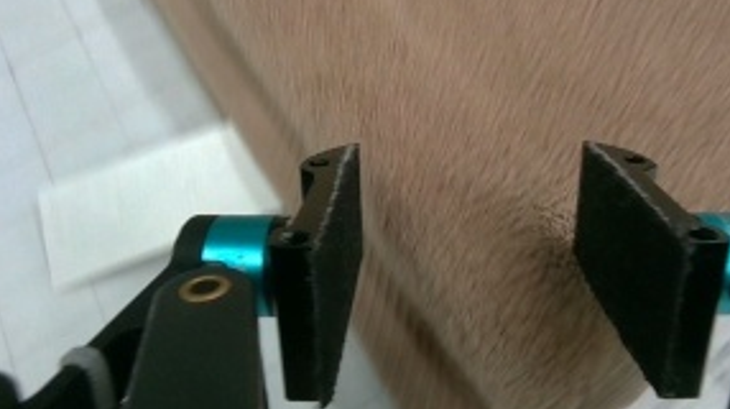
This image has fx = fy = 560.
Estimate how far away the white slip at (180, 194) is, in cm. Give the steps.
Physical size ≈ 6.1 cm
Edges: (43, 245), (256, 167)
Size in pixels = √((256 − 43)² + (245 − 167)²) = 227 px
Depth = focal length × physical size ÷ size in pixels = 560 × 6.1 ÷ 227 = 15.0 cm
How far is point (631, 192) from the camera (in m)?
0.08
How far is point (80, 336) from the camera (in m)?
0.14
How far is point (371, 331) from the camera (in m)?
0.11
